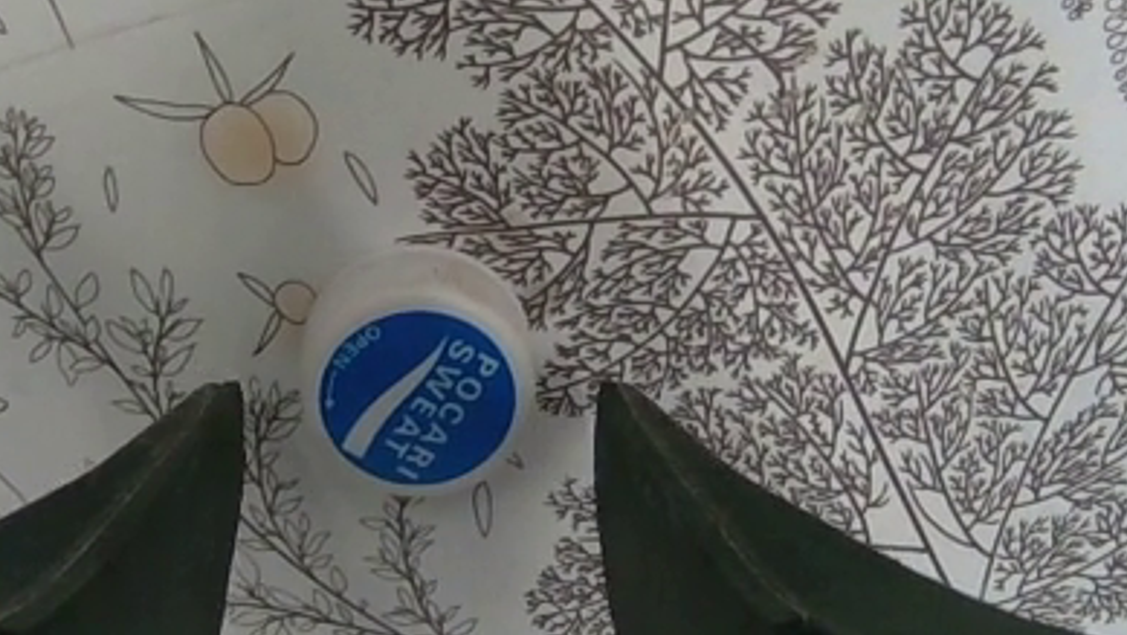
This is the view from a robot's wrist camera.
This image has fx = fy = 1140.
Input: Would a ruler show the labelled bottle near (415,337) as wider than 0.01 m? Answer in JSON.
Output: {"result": true}
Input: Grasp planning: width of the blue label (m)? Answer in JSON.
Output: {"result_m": 0.024}
